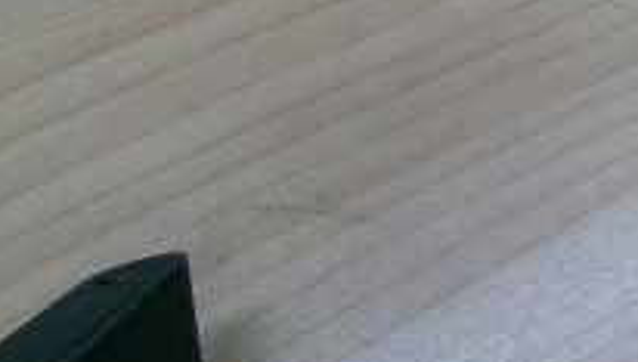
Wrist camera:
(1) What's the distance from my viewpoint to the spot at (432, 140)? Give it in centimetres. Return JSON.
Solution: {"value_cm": 14.5}
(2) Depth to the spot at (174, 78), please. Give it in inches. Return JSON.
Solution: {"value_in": 6.5}
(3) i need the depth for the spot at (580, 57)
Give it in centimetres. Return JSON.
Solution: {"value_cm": 15.0}
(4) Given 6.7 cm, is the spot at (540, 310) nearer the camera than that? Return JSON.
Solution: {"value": false}
